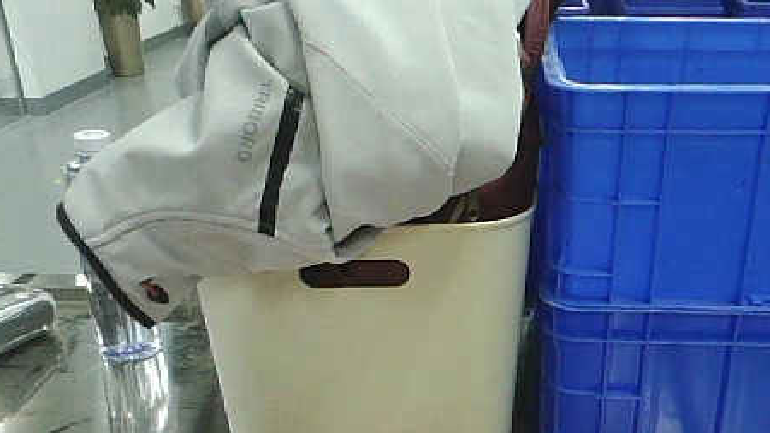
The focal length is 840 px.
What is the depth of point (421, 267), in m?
0.59
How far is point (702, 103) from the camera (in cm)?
55.6
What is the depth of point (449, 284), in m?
0.60
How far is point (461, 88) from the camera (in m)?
0.51
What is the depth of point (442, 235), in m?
0.58
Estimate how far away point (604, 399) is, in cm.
65.5
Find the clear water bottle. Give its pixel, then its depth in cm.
(127, 338), 86.5 cm
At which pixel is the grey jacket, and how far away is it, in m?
(336, 84), 0.459 m
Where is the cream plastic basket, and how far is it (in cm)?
(396, 358), 62.6 cm
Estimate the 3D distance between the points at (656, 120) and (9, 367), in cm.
69.8
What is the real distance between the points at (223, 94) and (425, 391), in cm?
26.4
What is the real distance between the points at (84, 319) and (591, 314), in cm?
64.7
